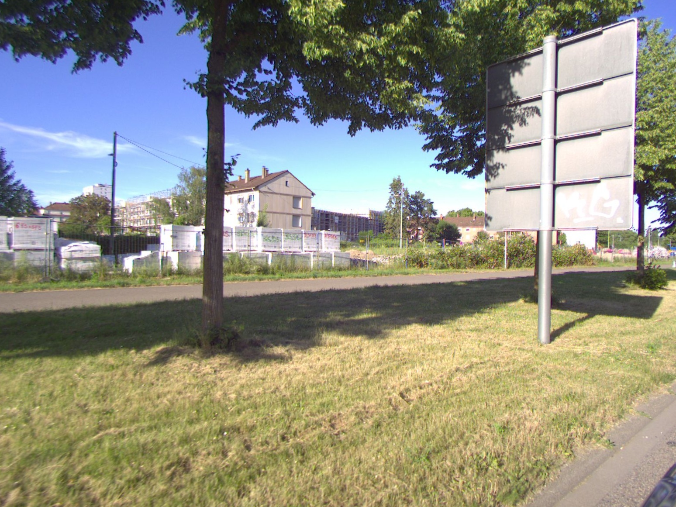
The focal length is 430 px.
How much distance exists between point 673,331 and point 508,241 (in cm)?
2356

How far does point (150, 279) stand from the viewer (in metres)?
14.7

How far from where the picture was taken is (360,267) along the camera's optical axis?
881 inches

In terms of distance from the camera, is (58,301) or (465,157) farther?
(465,157)

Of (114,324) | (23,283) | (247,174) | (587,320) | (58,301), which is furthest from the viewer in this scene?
(247,174)

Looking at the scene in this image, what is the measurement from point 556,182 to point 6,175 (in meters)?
30.4

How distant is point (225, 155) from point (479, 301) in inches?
352

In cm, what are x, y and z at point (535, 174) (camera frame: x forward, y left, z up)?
(749, -343, 133)

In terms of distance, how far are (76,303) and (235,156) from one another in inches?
243

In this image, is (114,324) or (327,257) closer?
(114,324)

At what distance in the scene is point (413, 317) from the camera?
30.8ft

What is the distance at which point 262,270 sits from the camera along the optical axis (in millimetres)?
18426

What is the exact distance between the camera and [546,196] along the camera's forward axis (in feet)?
23.2

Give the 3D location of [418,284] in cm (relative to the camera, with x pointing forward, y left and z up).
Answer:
(1636, -302, -111)

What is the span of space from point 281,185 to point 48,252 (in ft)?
166

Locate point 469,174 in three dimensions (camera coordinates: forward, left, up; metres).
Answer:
(14.56, -4.43, 2.58)

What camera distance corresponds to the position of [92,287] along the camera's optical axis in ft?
43.3

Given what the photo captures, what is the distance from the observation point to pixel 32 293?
11548 millimetres

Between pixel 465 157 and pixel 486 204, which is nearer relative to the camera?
pixel 486 204

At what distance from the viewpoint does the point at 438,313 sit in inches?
399

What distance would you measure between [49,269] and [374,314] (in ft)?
35.0

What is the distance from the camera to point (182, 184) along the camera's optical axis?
2312 inches

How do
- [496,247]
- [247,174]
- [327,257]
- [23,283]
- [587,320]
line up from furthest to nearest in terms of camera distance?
[247,174] > [496,247] > [327,257] > [23,283] > [587,320]
